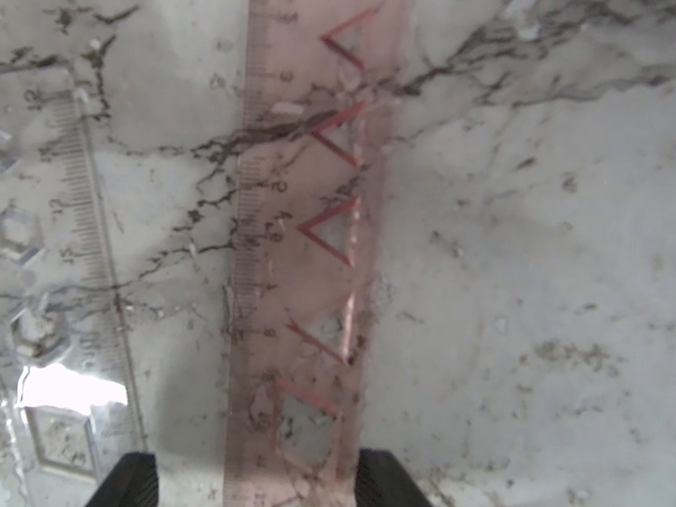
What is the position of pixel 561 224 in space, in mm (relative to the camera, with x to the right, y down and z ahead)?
(45, -6, 104)

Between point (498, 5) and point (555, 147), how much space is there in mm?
29

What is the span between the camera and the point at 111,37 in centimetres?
7.8

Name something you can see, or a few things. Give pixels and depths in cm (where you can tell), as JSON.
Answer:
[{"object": "clear straight ruler", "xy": [48, 247]}, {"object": "pink straight ruler", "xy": [299, 220], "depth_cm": 9.4}]

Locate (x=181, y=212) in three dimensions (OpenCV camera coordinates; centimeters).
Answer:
(-3.3, -0.8, 8.9)

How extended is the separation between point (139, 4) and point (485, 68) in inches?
2.69

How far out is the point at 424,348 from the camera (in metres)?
0.106

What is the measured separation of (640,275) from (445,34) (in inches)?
2.51

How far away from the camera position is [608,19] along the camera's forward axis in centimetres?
9.5

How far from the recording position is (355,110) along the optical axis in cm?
9.0

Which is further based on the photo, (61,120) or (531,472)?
(531,472)

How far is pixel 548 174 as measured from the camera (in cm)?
10.1

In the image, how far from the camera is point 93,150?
82 mm

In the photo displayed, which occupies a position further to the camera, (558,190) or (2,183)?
(558,190)

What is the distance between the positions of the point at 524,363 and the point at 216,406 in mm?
69

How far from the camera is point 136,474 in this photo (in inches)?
3.13

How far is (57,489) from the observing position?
99 millimetres
